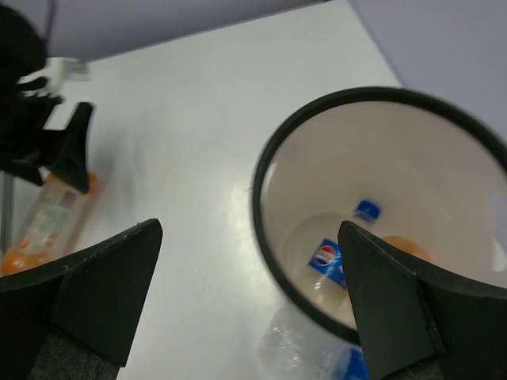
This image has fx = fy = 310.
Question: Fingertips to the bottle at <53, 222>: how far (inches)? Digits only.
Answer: 16.0

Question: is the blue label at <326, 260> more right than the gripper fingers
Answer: yes

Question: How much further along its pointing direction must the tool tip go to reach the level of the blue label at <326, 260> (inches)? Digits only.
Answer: 3.5

